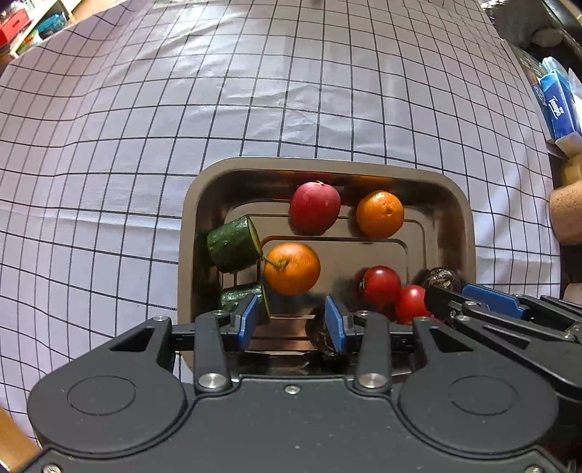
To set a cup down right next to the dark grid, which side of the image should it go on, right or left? left
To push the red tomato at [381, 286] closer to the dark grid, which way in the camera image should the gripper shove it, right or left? left
